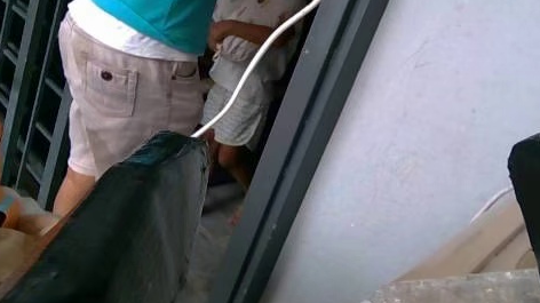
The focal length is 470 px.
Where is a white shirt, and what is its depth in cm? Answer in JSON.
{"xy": [93, 20], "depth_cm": 93.2}
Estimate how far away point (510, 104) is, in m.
0.635
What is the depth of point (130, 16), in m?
0.921
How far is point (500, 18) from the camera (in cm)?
64.2
